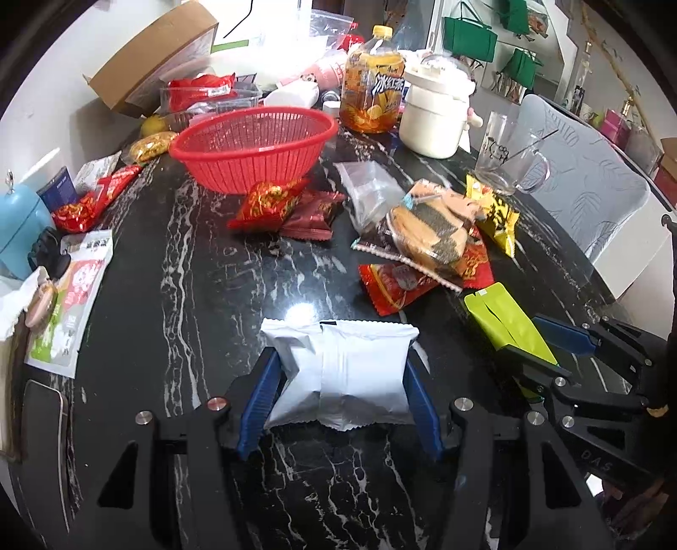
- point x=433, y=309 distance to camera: 17 centimeters
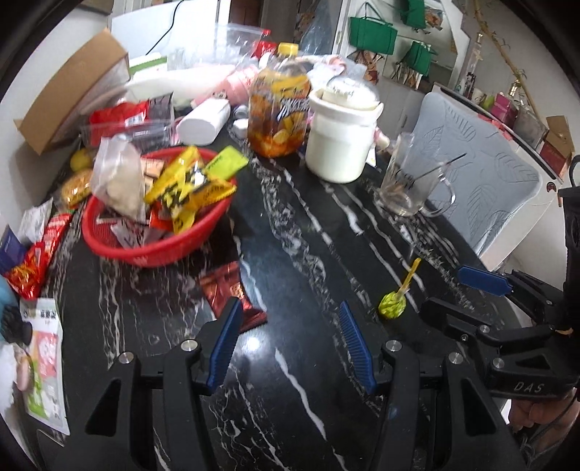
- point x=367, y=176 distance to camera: 37 centimeters
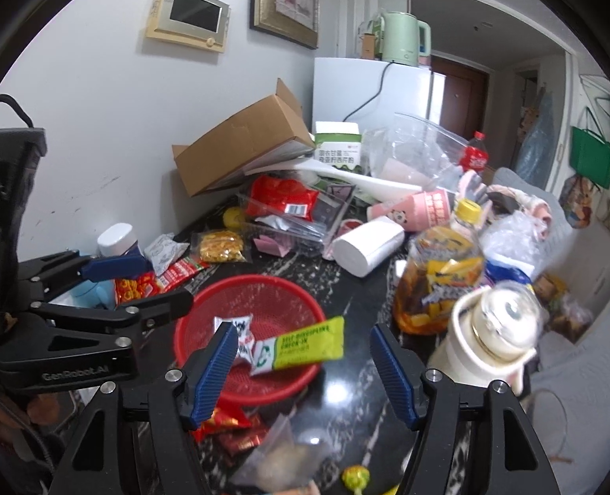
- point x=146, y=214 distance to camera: 44 centimeters
